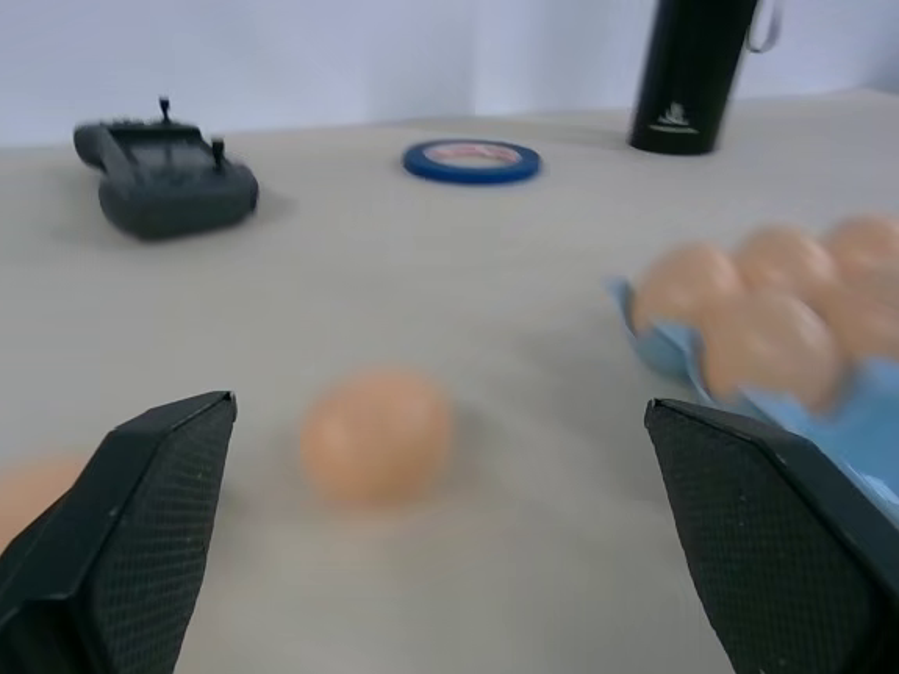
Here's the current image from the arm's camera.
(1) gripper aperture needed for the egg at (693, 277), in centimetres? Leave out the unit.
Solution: 4.4
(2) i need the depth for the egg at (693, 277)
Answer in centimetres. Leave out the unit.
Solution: 22.7
